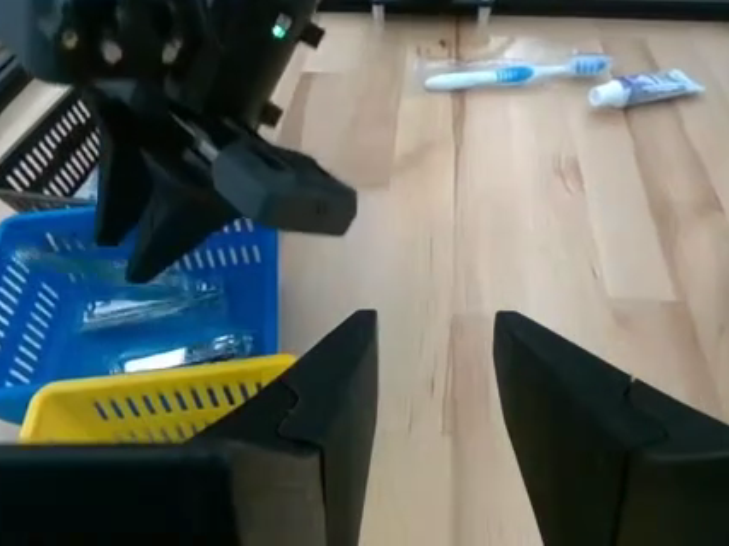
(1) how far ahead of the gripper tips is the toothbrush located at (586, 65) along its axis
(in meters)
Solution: 0.406 meters.
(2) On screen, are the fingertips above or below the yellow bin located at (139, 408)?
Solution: Above.
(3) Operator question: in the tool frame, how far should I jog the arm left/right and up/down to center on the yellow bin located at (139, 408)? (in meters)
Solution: Left by 0.122 meters, down by 0.097 meters.
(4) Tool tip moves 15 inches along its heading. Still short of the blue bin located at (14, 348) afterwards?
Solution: No.
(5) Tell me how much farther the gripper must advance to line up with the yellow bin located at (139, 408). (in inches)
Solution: 4.3 inches.
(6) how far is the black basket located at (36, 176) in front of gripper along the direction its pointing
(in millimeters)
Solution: 257 millimeters.
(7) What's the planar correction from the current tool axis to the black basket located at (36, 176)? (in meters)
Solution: Left by 0.243 meters, down by 0.026 meters.
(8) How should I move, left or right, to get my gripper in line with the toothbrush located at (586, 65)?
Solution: Right.
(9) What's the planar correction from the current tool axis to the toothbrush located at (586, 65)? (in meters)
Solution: Right by 0.160 meters, up by 0.038 meters.
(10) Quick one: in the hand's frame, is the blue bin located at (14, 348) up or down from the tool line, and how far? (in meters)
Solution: Down by 0.093 meters.
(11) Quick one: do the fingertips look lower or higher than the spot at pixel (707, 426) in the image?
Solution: Higher.
